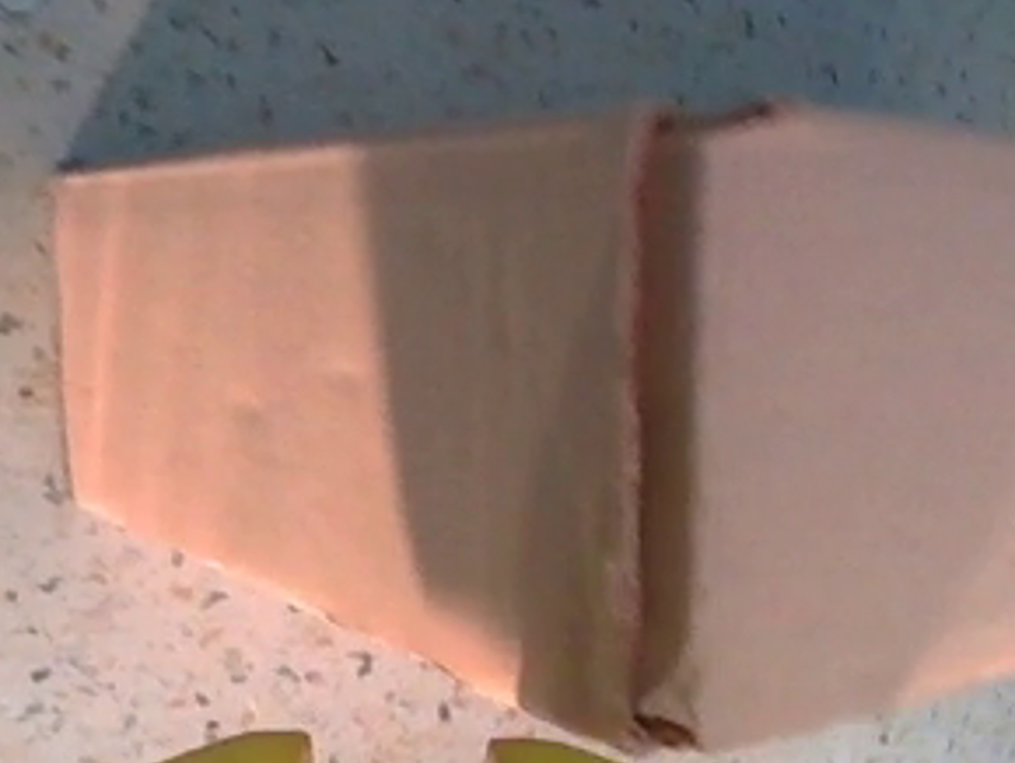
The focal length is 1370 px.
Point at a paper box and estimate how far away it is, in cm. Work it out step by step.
Pixel: (719, 435)
Endpoints: (775, 110), (790, 729)
Span in the image = √((790 − 775)² + (729 − 110)²) = 619 px
Physical span ≈ 3.9 cm
Depth = focal length × physical span ÷ span in the image = 1370 × 3.9 ÷ 619 = 8.6 cm
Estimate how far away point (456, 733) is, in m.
0.204
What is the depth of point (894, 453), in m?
0.089
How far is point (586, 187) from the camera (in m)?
0.084
